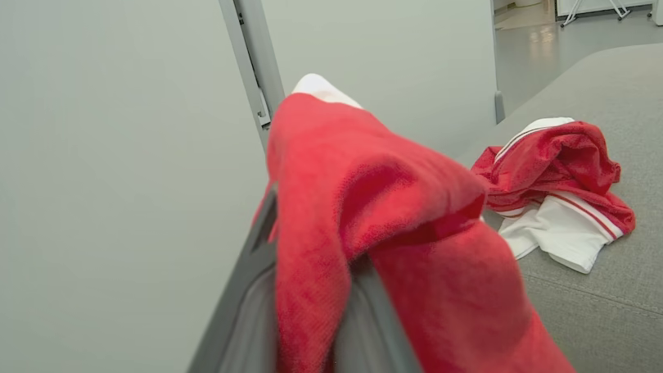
point (588, 248) distance from lens	42.0 cm
3D dist point (633, 259) to point (488, 114)	99.7 cm
sensor-to-point (223, 192) distance	66.2 cm
depth at point (487, 156)	60.2 cm
point (633, 259) z-depth	40.4 cm
point (488, 114) or point (613, 72) nearer camera	point (613, 72)
